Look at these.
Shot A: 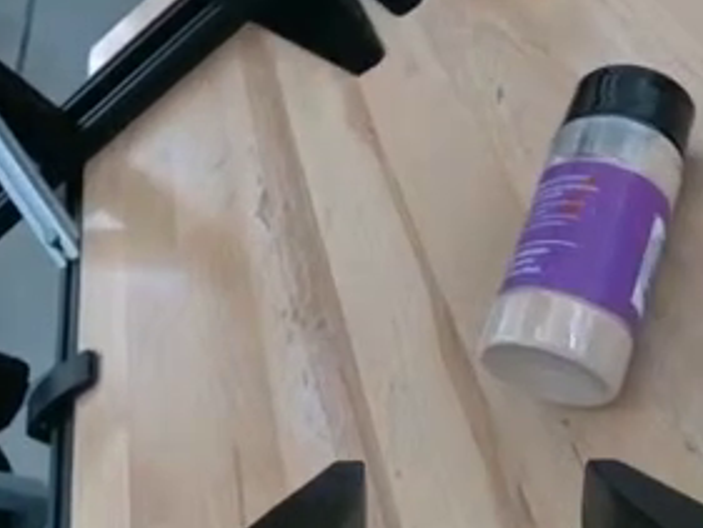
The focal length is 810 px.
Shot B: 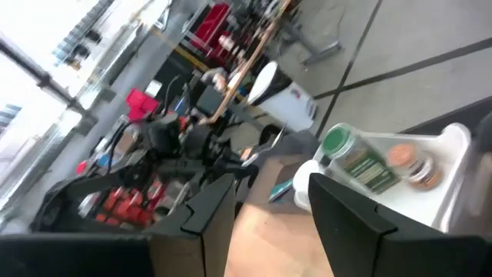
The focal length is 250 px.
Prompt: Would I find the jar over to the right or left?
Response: right

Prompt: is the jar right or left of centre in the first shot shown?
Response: right

